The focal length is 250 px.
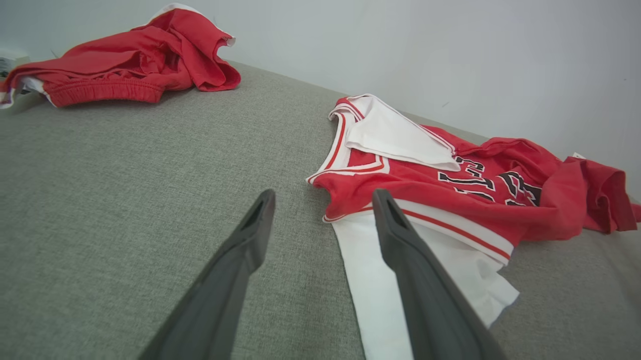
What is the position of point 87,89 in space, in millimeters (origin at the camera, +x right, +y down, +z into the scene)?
(-203, -74, 206)

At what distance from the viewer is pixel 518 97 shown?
55.6cm

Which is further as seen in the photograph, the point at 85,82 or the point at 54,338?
the point at 85,82

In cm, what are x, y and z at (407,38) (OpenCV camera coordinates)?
(18.6, -28.6, 50.9)

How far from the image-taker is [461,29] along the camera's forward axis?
0.49 meters

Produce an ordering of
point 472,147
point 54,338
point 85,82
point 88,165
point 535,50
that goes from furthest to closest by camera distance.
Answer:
point 535,50 > point 472,147 > point 85,82 > point 88,165 > point 54,338

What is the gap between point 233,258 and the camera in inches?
2.83

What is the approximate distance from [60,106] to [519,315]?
1.344ft

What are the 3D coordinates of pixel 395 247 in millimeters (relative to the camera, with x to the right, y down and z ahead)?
(24, 24, 78)

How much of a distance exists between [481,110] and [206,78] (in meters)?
0.60

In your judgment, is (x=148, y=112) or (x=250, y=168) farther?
(x=148, y=112)

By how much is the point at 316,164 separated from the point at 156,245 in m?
0.13

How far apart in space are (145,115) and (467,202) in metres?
0.28

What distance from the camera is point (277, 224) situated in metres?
0.17

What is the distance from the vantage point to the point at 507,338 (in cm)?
15.8

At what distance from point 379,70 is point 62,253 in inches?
22.70

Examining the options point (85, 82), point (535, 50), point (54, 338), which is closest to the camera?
point (54, 338)

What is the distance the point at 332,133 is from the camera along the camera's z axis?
0.27 metres

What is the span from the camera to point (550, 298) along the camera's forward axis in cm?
18.5

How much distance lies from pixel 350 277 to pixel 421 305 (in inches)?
4.05

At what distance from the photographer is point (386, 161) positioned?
9.69 inches

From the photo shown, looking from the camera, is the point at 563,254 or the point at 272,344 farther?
the point at 563,254

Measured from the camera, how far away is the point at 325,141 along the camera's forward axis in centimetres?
25.5
